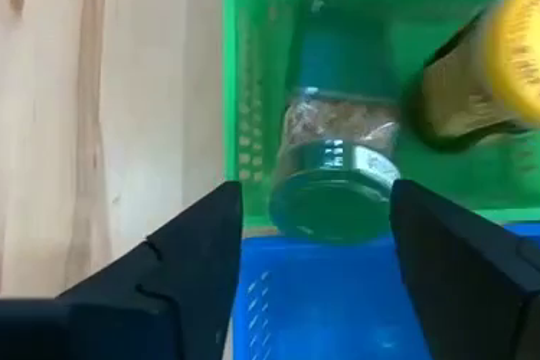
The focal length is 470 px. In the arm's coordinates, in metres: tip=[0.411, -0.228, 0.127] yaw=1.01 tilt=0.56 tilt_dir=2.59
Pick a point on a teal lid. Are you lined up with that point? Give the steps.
Teal lid: pixel (327, 157)
Where the gripper would land: (316, 209)
Error right in the picture ≈ 0.003 m
Error up in the picture ≈ 0.016 m
Picture right, in the arm's axes = (cos(yaw), sin(yaw)) = (cos(1.01), sin(1.01)) = (0.532, 0.847)
Picture up, in the arm's axes = (-sin(yaw), cos(yaw)) = (-0.847, 0.532)
Move = error right × picture right + error up × picture up = 0.003 × (0.532, 0.847) + 0.016 × (-0.847, 0.532) = (-0.012, 0.011) m
Target = tip + move = (0.411, -0.228) + (-0.012, 0.011) = (0.399, -0.217) m
Length of the move = √((-0.012)² + 0.011²) = 0.016 m
Lined up (within 0.02 m)? 0.016 < 0.02, so yes
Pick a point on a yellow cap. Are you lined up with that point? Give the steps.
Yellow cap: pixel (539, 64)
Where the gripper would land: (316, 209)
Error right in the picture ≈ 0.063 m
Error up in the picture ≈ 0.041 m
Picture right, in the arm's axes = (cos(yaw), sin(yaw)) = (cos(1.01), sin(1.01)) = (0.532, 0.847)
Picture up, in the arm's axes = (-sin(yaw), cos(yaw)) = (-0.847, 0.532)
Move = error right × picture right + error up × picture up = 0.063 × (0.532, 0.847) + 0.041 × (-0.847, 0.532) = (-0.001, 0.075) m
Target = tip + move = (0.411, -0.228) + (-0.001, 0.075) = (0.410, -0.153) m
Length of the move = √((-0.001)² + 0.075²) = 0.075 m
Lined up (within 0.02 m)? 0.075 ≥ 0.02, so no
